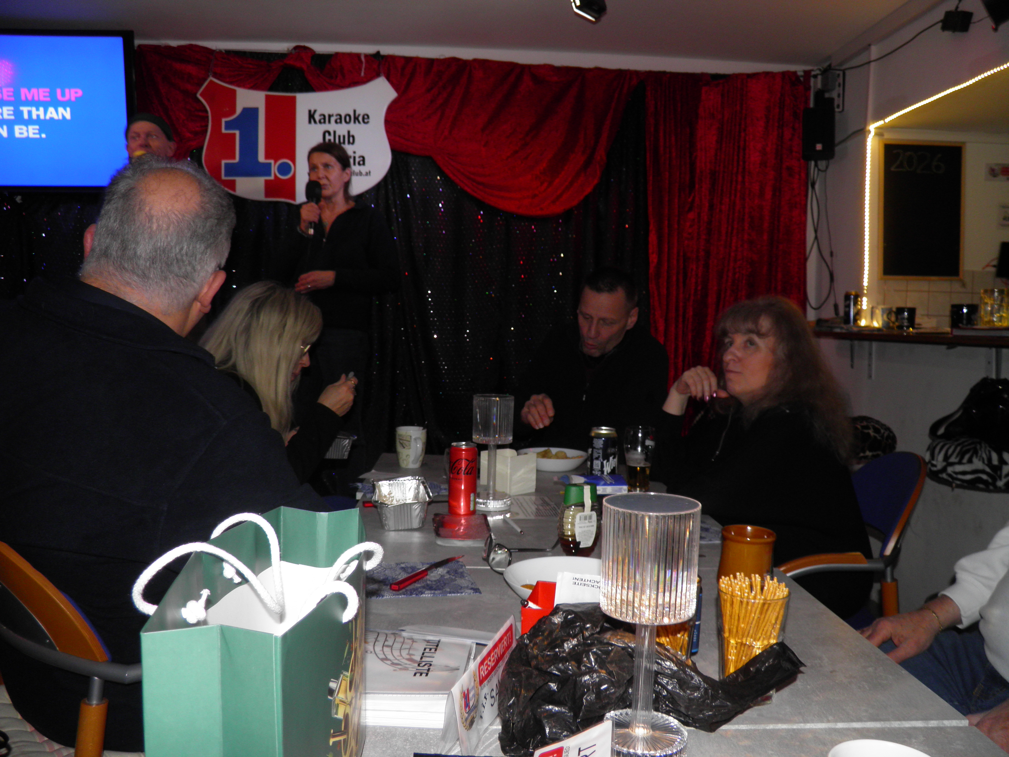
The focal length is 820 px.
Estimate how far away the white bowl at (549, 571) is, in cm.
116.3
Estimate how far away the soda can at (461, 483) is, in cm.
171.8
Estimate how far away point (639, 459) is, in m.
1.95
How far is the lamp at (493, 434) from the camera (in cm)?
177.5
